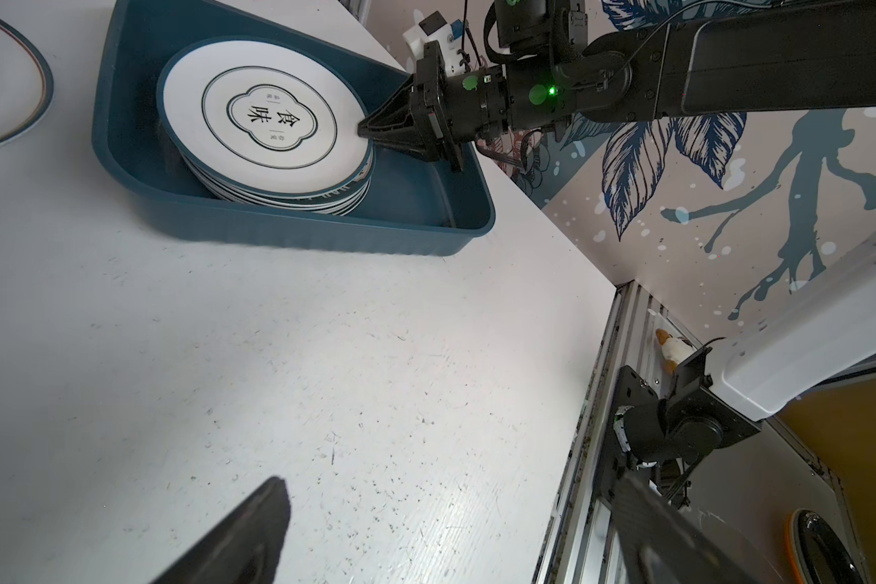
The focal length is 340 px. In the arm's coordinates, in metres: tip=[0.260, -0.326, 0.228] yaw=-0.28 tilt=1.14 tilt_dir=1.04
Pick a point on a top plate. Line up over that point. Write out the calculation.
Top plate: pixel (267, 118)
Spot straight below the gripper: (311, 532)
Error right in the image ≈ -0.121 m
Error up in the image ≈ 0.320 m
Image right, in the arm's axes = (cos(yaw), sin(yaw)) = (cos(-0.28), sin(-0.28)) = (0.961, -0.276)
Image up, in the arm's axes = (-sin(yaw), cos(yaw)) = (0.276, 0.961)
Move = error right · image right + error up · image up = -0.121 · (0.961, -0.276) + 0.320 · (0.276, 0.961) = (-0.028, 0.341) m
New position = tip + move = (0.260, -0.326) + (-0.028, 0.341) = (0.232, 0.015) m
Distance to move = √((-0.028)² + 0.341²) = 0.342 m
Lined up already (within 0.02 m)? 0.342 ≥ 0.02, so no
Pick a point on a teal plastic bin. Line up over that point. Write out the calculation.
Teal plastic bin: pixel (309, 238)
Spot straight below the gripper: (311, 532)
Error right in the image ≈ -0.055 m
Error up in the image ≈ 0.215 m
Image right, in the arm's axes = (cos(yaw), sin(yaw)) = (cos(-0.28), sin(-0.28)) = (0.961, -0.276)
Image up, in the arm's axes = (-sin(yaw), cos(yaw)) = (0.276, 0.961)
Move = error right · image right + error up · image up = -0.055 · (0.961, -0.276) + 0.215 · (0.276, 0.961) = (0.006, 0.222) m
New position = tip + move = (0.260, -0.326) + (0.006, 0.222) = (0.266, -0.104) m
Distance to move = √(0.006² + 0.222²) = 0.222 m
Lined up already (within 0.02 m)? 0.222 ≥ 0.02, so no
